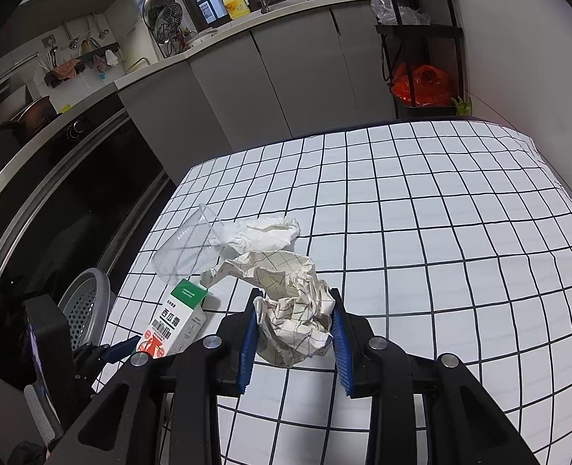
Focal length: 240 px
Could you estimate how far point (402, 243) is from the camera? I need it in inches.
8.7in.
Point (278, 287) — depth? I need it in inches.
4.5in.
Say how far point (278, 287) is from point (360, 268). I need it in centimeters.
12.8cm.
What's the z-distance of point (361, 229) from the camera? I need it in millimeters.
251mm.
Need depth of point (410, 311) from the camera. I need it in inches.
6.8in.
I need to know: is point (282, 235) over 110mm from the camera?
Yes.
